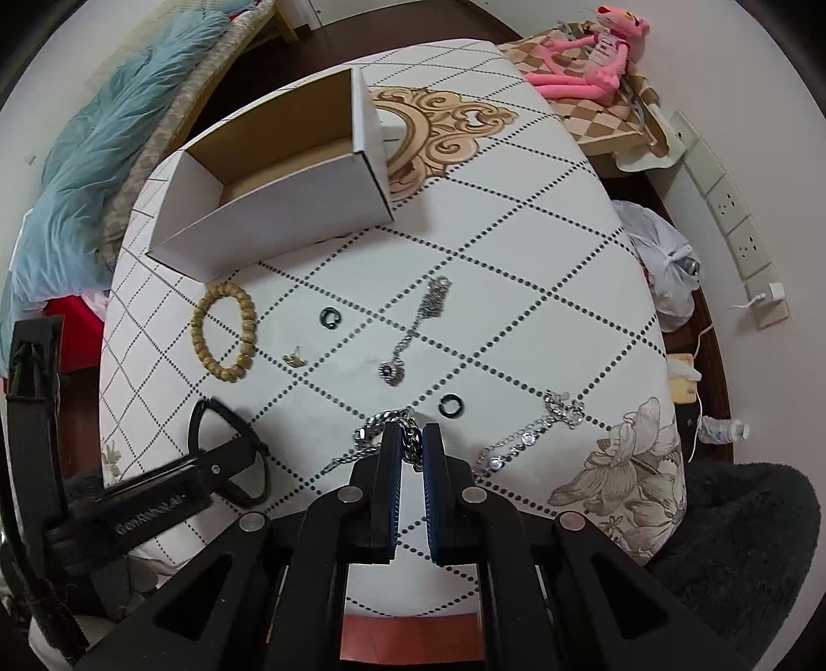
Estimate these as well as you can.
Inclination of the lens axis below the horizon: 72 deg
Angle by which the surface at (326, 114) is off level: 87 deg
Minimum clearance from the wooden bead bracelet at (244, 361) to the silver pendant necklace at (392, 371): 93 millimeters
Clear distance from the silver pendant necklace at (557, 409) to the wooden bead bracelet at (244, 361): 161 millimeters
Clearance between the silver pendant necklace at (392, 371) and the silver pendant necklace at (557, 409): 61 millimeters
